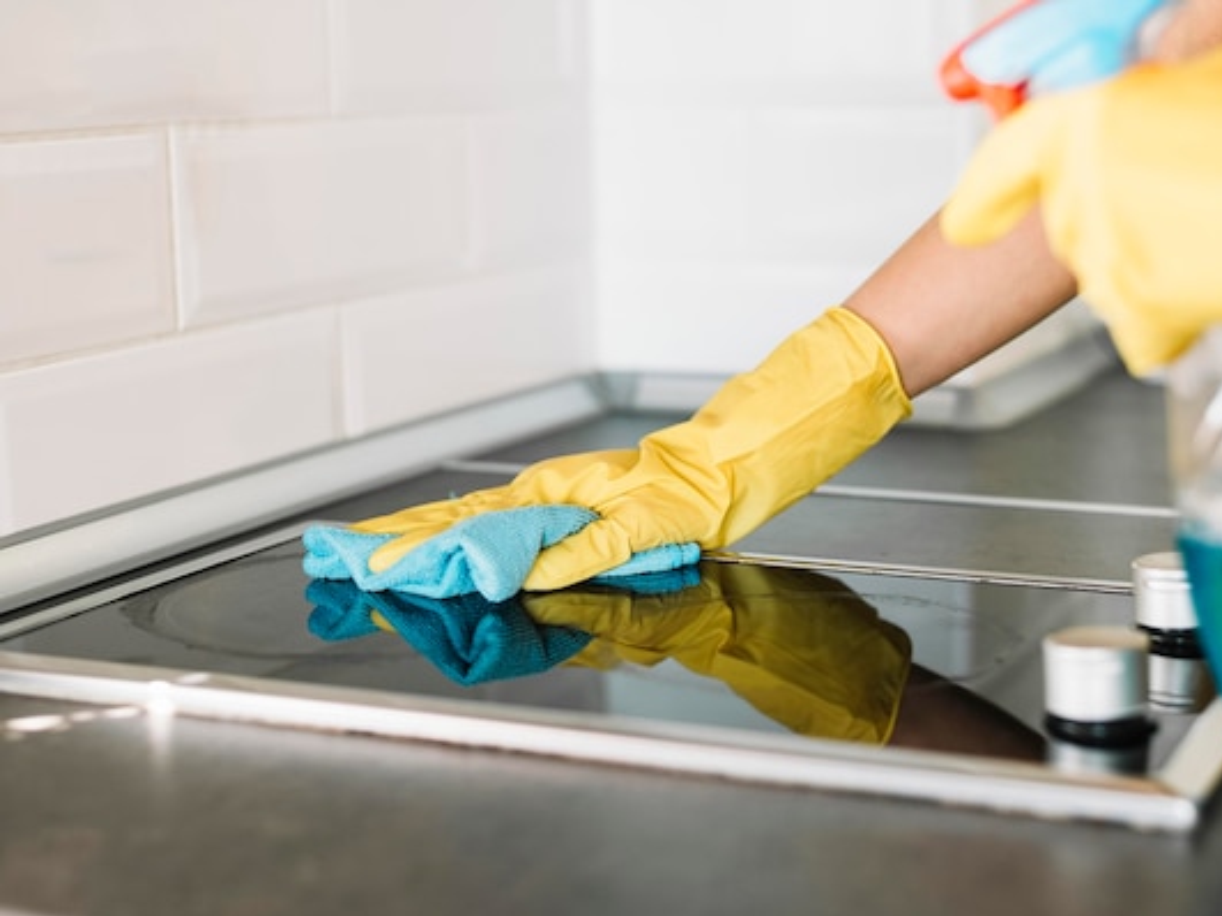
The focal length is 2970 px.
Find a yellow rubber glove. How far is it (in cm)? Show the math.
Pixel: (700, 461)
Edge pixels: (373, 567), (898, 378)
Apparent span = sqrt((898 - 373)^2 + (567 - 378)^2) = 558 px
Physical span: about 26.5 cm
Distance from the camera = focal length * physical span / apparent span = 2970 * 26.5 / 558 = 141.0 cm
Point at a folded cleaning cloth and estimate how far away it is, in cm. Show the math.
Pixel: (472, 553)
Edge pixels: (307, 562), (698, 548)
Apparent span = sqrt((698 - 307)^2 + (562 - 548)^2) = 391 px
Physical span: about 17.4 cm
Distance from the camera = focal length * physical span / apparent span = 2970 * 17.4 / 391 = 132.2 cm
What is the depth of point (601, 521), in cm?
135.9
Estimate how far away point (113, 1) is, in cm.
137.8
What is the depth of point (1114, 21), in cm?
111.7
